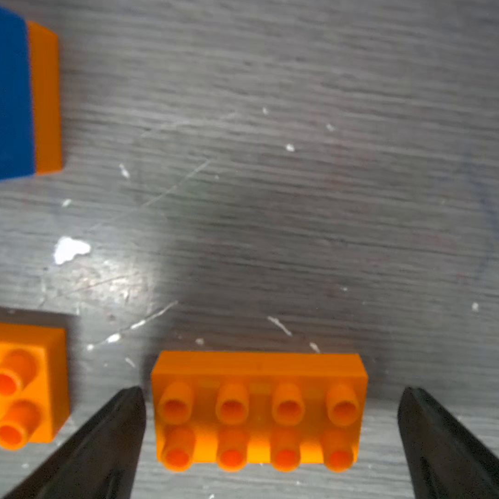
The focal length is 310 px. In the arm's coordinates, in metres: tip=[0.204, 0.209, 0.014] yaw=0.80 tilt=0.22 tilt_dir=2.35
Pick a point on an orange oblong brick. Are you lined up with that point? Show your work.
Orange oblong brick: at (258, 411)
Where the gripper would land: (282, 402)
Error right in the picture ≈ -0.006 m
Error up in the picture ≈ 0.001 m
Picture right, in the arm's axes = (cos(yaw), sin(yaw)) = (cos(0.80), sin(0.80)) = (0.697, 0.717)
Picture up, in the arm's axes = (-sin(yaw), cos(yaw)) = (-0.717, 0.697)
Move = error right × picture right + error up × picture up = -0.006 × (0.697, 0.717) + 0.001 × (-0.717, 0.697) = (-0.005, -0.004) m
Goal = tip + move = (0.204, 0.209) + (-0.005, -0.004) = (0.199, 0.205) m
Distance to move = √((-0.005)² + (-0.004)²) = 0.006 m
Lined up (within 0.02 m)? 0.006 < 0.02, so yes
